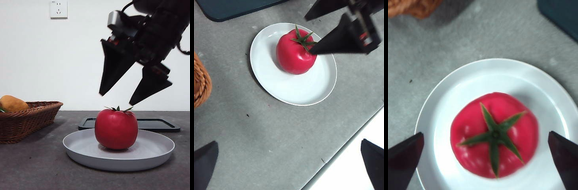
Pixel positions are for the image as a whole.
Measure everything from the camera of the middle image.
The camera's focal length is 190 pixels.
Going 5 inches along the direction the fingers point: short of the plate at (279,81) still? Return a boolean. True
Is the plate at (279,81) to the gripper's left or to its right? Left
